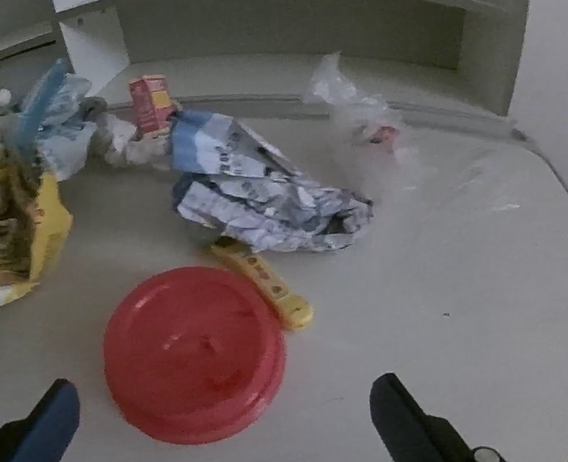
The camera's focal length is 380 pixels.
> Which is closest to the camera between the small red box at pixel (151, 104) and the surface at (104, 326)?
The surface at (104, 326)
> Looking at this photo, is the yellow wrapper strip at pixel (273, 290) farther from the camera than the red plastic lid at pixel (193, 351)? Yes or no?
Yes
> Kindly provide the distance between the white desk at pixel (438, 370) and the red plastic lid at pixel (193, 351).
11.4 centimeters
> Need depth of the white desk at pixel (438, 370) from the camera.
15.9 centimeters
